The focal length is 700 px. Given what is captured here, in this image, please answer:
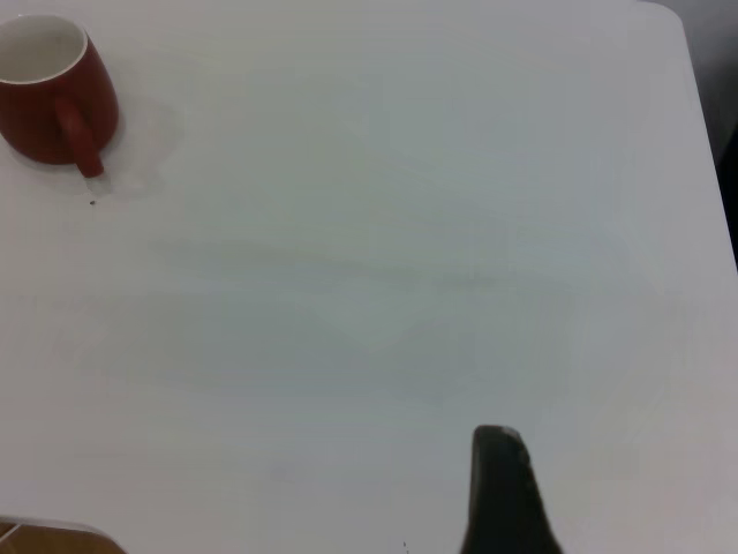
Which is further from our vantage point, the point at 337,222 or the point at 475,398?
the point at 337,222

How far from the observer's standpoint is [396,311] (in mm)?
524

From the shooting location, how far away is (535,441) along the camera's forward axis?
0.48 m

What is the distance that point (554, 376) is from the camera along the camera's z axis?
504mm

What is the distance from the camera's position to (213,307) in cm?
51.9

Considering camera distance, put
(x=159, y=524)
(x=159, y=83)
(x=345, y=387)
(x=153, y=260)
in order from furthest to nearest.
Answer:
1. (x=159, y=83)
2. (x=153, y=260)
3. (x=345, y=387)
4. (x=159, y=524)

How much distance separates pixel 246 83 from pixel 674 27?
421 millimetres

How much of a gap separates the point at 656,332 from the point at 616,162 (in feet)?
0.53

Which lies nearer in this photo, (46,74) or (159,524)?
(159,524)

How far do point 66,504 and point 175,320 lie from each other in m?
0.14

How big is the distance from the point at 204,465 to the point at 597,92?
1.541 ft

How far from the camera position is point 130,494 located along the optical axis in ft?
1.48

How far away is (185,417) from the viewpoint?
477 mm

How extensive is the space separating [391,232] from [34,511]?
0.32m

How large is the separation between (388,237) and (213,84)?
0.717ft

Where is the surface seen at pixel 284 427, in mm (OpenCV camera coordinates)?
(-53, 98, 476)

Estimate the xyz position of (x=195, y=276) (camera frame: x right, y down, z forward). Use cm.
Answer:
(-12.6, -0.5, 53.1)

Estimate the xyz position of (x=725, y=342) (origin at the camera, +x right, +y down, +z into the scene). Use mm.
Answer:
(268, 44, 524)

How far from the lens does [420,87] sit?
639mm

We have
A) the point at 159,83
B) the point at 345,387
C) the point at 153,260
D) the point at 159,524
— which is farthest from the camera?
the point at 159,83

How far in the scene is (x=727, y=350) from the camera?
0.52 m

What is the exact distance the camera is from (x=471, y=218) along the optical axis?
1.867 feet

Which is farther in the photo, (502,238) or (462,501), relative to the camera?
(502,238)
